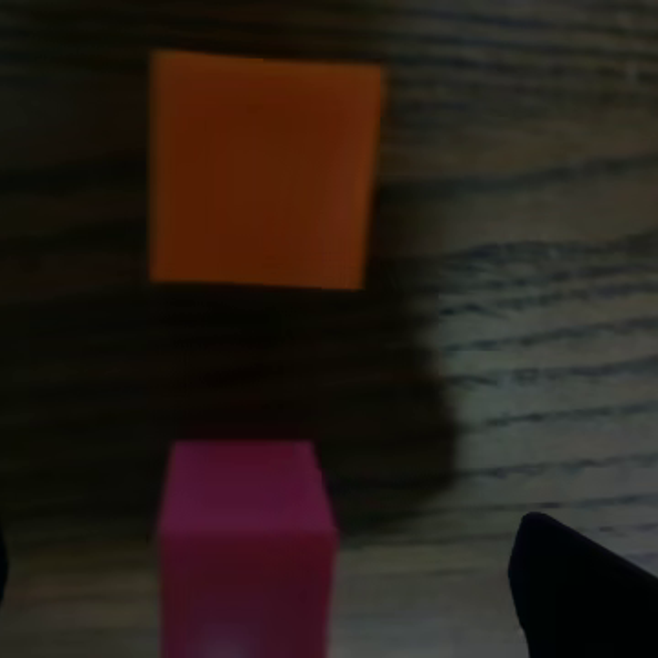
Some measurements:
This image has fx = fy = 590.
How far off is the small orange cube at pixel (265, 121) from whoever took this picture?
6.5 cm

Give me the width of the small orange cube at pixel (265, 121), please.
2.5 cm

